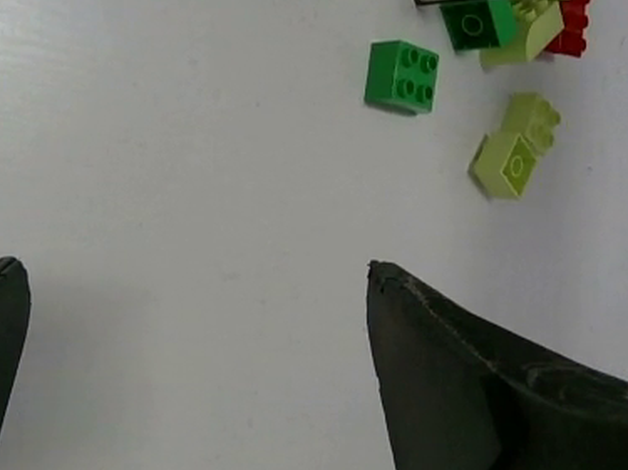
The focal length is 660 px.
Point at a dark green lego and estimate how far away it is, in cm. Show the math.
Pixel: (478, 24)
Edges: (447, 29), (515, 20)
Apparent span = √((515 - 447)² + (29 - 20)²) = 69 px
Physical span ≈ 3.8 cm
Distance from the camera = focal length × physical span / apparent span = 660 × 3.8 / 69 = 36.3 cm
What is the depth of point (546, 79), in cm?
46.6
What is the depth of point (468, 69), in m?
0.41
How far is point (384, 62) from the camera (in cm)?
34.8
